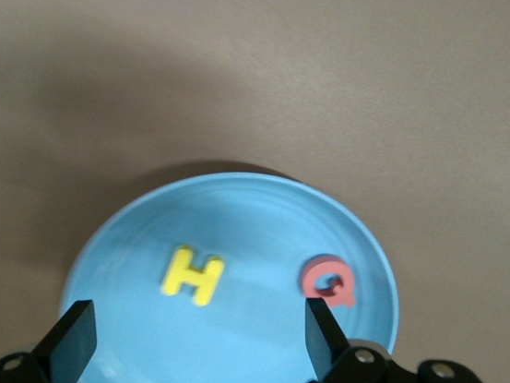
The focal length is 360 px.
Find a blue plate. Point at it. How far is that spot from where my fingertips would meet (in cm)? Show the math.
Where the fingertips would meet: at (200, 303), depth ≈ 16.4 cm
Blue plate: at (210, 323), depth ≈ 23.1 cm
Forward = object depth − fingertip depth = 23.1 − 16.4 = 6.7 cm
Right of the fingertips ≈ 0.2 cm
Down from the fingertips ≈ 3.8 cm
Distance = √(forward² + right² + down²) = √(6.7² + 0.2² + 3.8²) = 7.7 cm
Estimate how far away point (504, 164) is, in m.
0.218
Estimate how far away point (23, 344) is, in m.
0.232
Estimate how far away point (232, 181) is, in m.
0.196
